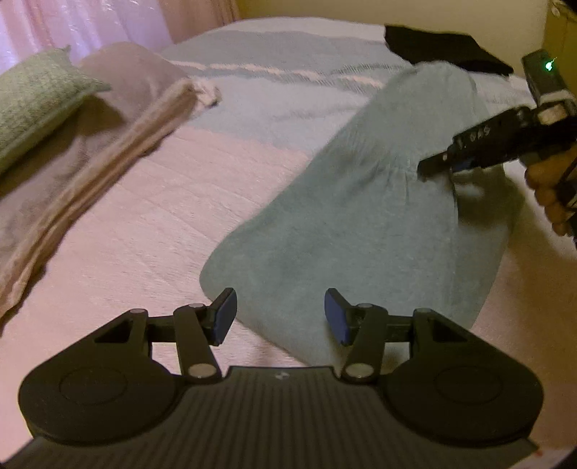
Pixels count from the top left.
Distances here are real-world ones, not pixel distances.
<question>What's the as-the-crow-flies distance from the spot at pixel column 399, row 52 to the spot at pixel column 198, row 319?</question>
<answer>about 79cm</answer>
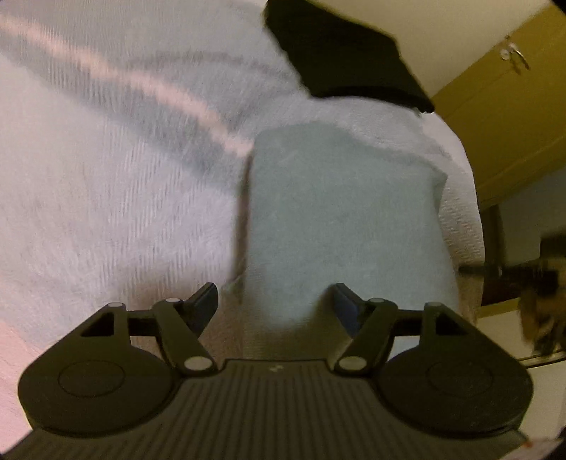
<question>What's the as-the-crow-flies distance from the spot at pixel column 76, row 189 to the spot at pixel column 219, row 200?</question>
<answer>about 14cm</answer>
